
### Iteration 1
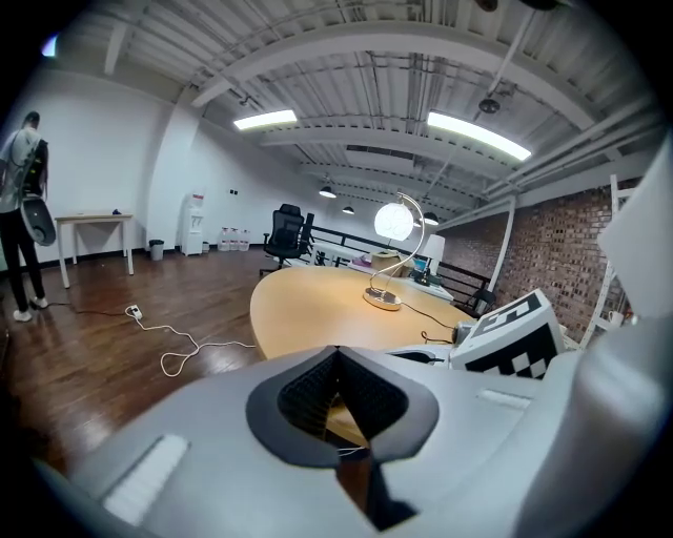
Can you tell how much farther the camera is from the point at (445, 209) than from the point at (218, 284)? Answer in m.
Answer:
2.75 m.
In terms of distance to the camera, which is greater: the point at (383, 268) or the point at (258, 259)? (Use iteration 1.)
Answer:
The point at (258, 259).

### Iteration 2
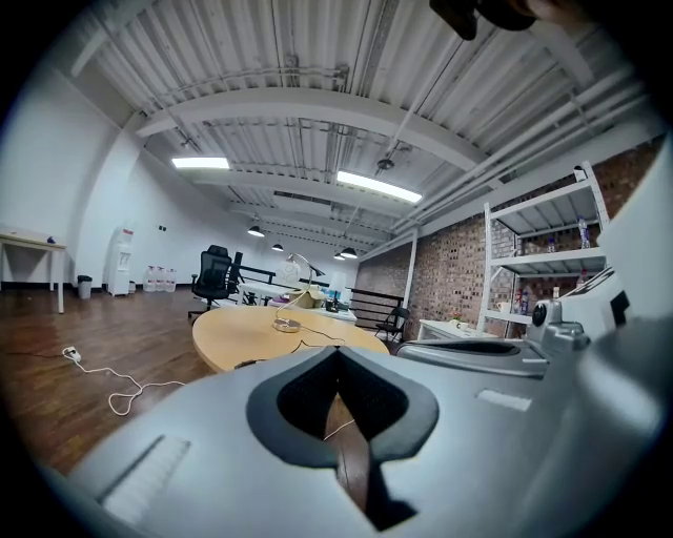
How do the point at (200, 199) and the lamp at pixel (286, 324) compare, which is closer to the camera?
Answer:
The lamp at pixel (286, 324).
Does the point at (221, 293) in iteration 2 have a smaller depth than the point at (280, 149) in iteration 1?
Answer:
Yes.
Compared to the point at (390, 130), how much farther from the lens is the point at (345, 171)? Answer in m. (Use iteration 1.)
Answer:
2.13 m.
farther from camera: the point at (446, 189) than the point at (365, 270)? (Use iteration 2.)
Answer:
No.
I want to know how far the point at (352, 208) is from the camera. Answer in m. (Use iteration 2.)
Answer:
3.85 m.
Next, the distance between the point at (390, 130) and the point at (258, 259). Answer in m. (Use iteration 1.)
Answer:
3.72 m.
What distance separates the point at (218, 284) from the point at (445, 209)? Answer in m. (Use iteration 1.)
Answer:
6.32 m.
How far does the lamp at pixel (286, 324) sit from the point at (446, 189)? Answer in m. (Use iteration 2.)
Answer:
2.60 m.
